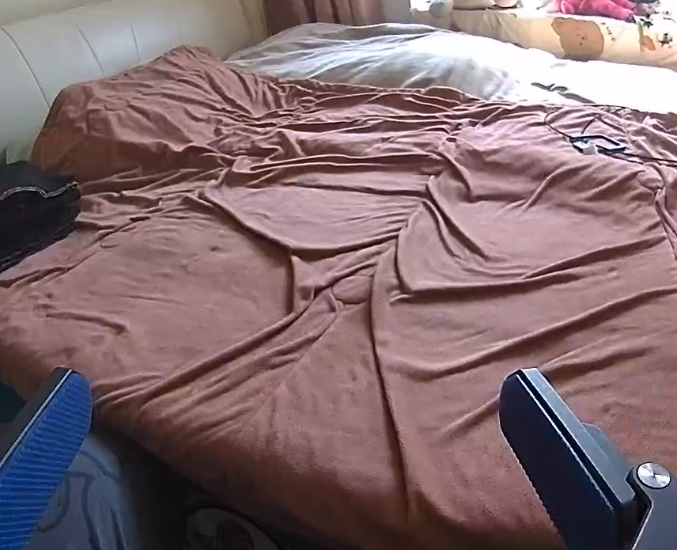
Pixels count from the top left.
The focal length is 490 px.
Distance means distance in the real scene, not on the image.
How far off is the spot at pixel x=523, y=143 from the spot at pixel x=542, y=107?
253 millimeters.
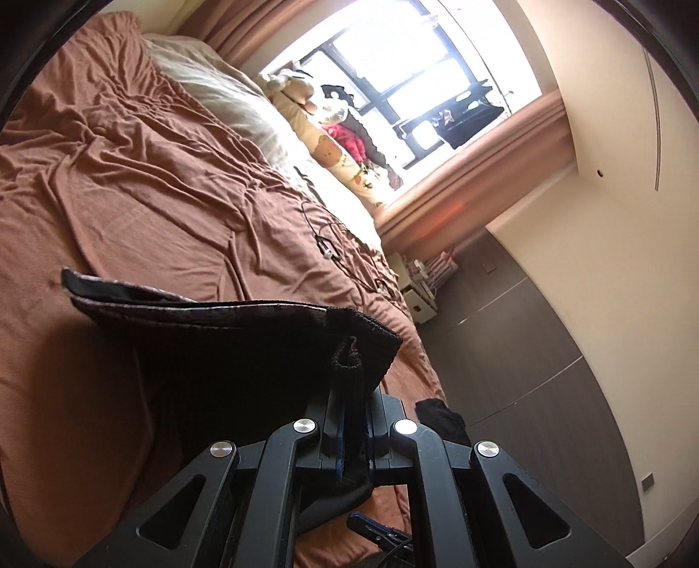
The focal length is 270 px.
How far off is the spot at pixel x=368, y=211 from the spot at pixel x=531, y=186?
1416 millimeters.
